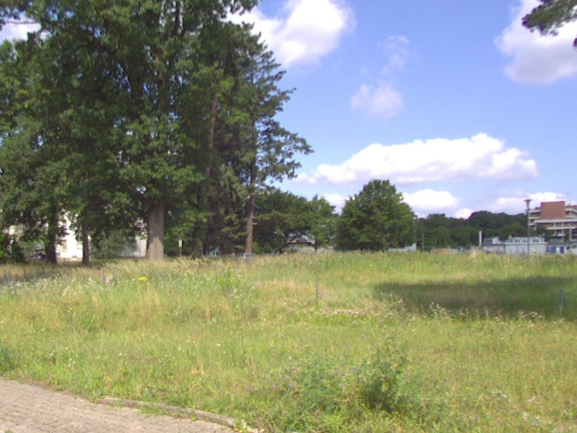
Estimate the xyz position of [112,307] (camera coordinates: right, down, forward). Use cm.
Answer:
(-389, 196, 1262)

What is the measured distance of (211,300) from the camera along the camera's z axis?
663 inches

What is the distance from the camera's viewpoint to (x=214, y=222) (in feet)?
145

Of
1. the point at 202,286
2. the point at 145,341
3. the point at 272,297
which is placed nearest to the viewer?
the point at 145,341

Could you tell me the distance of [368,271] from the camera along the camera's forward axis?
29561 mm

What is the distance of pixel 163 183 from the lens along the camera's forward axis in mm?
33335

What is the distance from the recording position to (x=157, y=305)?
13435 millimetres

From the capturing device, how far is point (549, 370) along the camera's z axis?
6.92 meters

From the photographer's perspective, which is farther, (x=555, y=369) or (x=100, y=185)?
(x=100, y=185)

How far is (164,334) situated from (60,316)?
2.40m

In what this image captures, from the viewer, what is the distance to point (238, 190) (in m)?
75.0

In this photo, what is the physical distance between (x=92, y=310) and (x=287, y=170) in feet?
217

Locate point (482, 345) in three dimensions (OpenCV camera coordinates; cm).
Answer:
(263, 176, 879)

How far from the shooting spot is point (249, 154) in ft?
255

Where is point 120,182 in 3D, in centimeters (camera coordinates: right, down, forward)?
(-979, -200, 3371)

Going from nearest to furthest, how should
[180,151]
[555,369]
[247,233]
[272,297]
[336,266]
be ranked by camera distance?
[555,369] → [272,297] → [336,266] → [180,151] → [247,233]

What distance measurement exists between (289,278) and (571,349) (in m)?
15.0

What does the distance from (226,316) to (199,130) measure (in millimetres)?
24535

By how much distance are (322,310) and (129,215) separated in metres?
23.0

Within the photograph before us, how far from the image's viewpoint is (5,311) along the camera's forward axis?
39.3ft

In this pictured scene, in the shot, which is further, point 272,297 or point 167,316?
point 272,297

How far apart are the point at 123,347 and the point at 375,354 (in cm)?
386

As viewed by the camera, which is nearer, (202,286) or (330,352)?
(330,352)
